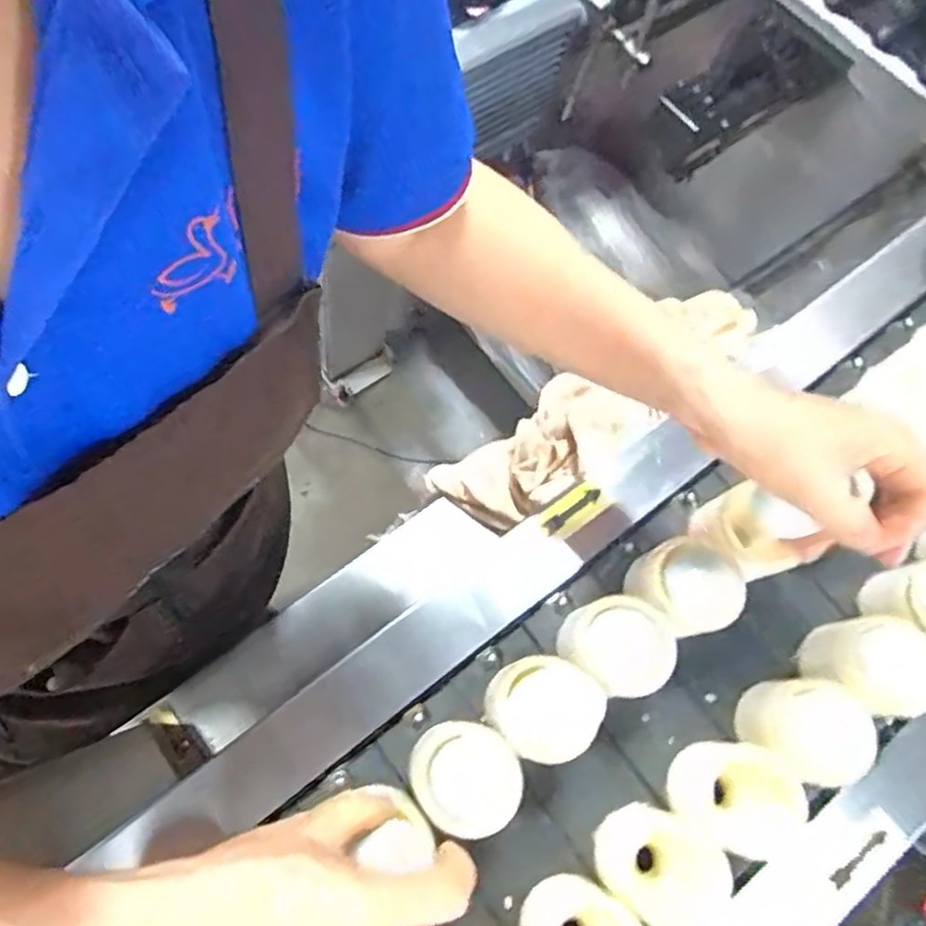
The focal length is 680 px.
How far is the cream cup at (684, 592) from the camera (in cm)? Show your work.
Opposite edges: (645, 553), (732, 624)
True size ≈ 7.4 cm
Apparent size = √((732 − 645)² + (624 − 553)²) = 112 px
Distance = focal length × true size / apparent size = 680 × 7.4 / 112 = 44.9 cm
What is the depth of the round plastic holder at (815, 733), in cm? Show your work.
Opposite edges: (735, 733), (878, 733)
True size ≈ 9.0 cm
Apparent size = 878 − 735 = 143 px
Distance = focal length × true size / apparent size = 680 × 9.0 / 143 = 42.8 cm
